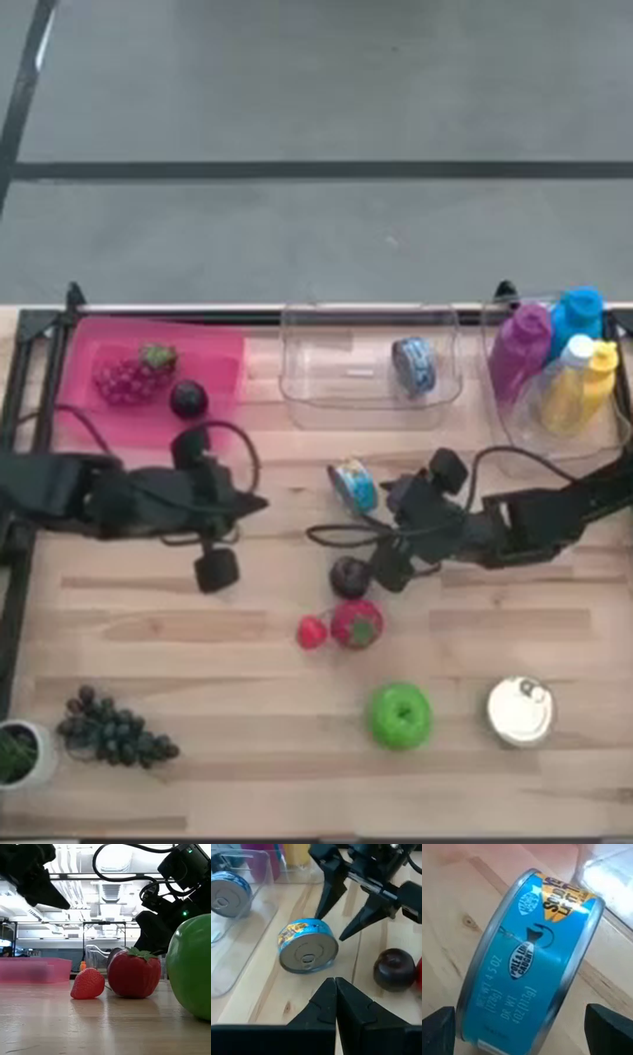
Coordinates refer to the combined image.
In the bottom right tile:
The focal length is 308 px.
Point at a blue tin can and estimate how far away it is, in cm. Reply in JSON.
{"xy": [527, 986], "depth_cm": 10.3}
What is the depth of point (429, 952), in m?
0.201
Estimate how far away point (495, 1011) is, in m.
0.108
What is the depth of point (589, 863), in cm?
27.3
